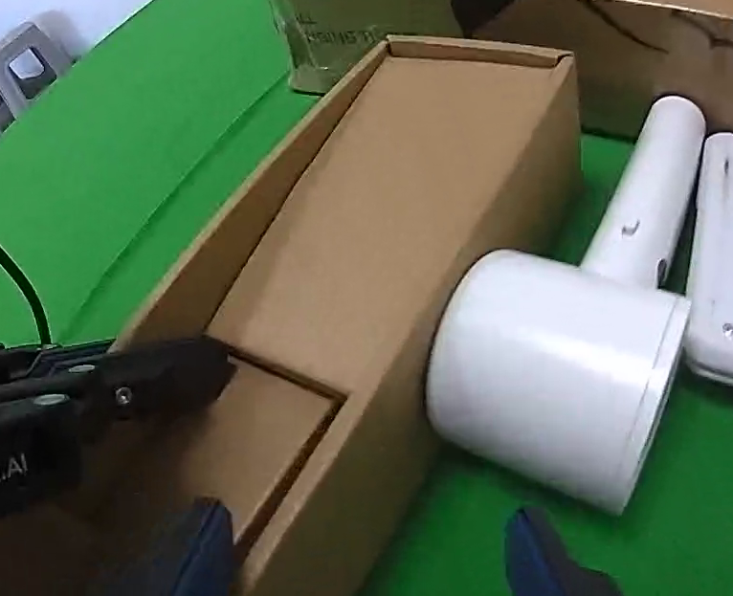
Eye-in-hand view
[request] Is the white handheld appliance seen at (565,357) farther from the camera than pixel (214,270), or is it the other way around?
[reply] pixel (214,270)
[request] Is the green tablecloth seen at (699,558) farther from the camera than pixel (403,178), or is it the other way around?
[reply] pixel (403,178)
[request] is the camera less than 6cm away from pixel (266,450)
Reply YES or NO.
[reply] NO
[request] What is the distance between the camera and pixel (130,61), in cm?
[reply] 50.7cm
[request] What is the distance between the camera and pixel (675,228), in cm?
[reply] 16.2cm
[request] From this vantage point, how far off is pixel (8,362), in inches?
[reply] 5.5in
